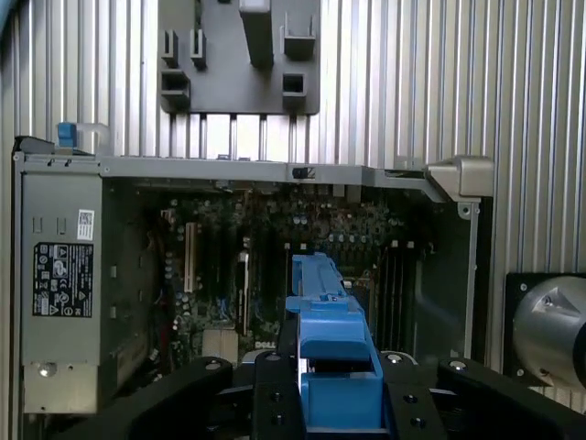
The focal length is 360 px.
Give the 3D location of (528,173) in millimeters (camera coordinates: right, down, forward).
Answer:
(326, -67, 495)

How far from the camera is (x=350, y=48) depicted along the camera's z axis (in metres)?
0.48

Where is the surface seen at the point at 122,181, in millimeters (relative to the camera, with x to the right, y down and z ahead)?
(-163, -39, 338)

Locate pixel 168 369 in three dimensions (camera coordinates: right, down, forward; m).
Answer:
(-0.138, 0.161, 0.389)

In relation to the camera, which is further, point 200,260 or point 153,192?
point 200,260

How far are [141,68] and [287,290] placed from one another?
13.67 inches

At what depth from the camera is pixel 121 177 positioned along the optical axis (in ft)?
1.01

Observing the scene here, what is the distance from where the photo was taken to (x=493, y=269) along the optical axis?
49.9 cm

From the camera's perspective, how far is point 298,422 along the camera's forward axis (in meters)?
0.07

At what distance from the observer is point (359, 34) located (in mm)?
479

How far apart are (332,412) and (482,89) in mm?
521

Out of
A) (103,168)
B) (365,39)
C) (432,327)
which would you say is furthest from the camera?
(365,39)

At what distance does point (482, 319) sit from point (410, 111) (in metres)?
0.29

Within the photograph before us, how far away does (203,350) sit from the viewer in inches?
17.64

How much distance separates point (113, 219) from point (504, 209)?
1.599ft

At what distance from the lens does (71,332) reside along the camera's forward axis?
307mm

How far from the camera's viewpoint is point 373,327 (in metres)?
0.46

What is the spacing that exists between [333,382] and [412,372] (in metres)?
0.02

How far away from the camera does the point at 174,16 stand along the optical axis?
0.46 meters

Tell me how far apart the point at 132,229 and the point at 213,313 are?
0.506 feet

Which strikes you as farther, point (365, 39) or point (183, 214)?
point (365, 39)

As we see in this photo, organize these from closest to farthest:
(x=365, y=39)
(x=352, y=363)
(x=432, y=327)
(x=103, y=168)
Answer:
1. (x=352, y=363)
2. (x=103, y=168)
3. (x=432, y=327)
4. (x=365, y=39)
